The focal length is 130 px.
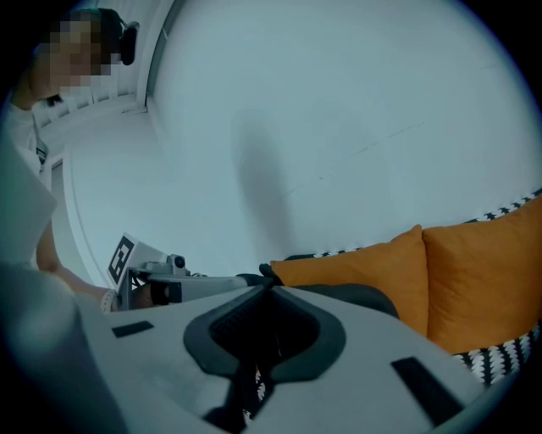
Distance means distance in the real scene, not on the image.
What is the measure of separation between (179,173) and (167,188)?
16.7 cm

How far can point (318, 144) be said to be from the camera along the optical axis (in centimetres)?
33.9

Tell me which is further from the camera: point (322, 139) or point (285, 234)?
point (285, 234)

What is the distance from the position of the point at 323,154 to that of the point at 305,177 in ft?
0.312

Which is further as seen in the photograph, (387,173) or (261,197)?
(261,197)

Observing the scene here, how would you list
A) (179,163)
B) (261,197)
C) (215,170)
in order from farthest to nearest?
1. (179,163)
2. (215,170)
3. (261,197)

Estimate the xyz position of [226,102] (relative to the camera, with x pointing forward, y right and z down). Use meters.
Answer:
(0.428, -0.196, -0.501)

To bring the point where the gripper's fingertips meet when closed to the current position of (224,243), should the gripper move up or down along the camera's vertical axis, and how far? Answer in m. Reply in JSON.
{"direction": "down", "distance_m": 0.151}

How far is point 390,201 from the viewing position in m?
0.279

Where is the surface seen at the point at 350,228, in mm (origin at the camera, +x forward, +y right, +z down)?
(391, 264, 37)

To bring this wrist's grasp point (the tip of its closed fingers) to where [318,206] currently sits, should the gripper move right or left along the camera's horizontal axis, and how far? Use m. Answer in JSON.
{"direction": "right", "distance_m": 0.172}

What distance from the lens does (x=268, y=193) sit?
1.755ft

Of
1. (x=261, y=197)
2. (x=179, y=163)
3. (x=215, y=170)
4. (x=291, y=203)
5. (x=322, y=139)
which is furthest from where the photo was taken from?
(x=179, y=163)

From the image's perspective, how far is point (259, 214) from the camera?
2.045ft

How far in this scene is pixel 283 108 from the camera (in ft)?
1.111

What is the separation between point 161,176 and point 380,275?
145.5cm

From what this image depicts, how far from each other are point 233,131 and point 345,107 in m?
0.440

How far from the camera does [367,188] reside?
1.015ft

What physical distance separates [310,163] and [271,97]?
0.264 meters

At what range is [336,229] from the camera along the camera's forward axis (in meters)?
0.423

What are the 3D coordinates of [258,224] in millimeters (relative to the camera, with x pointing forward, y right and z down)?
(653, -66, 35)

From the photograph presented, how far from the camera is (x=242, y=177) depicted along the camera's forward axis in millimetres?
578

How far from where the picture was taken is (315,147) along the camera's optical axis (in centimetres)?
34.9

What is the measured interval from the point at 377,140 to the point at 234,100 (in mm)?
537

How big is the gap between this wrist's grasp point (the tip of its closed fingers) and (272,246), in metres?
0.576

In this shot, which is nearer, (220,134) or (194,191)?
(220,134)

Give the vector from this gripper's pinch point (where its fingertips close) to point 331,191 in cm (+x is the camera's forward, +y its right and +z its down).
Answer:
(27.3, 19.7, -13.6)
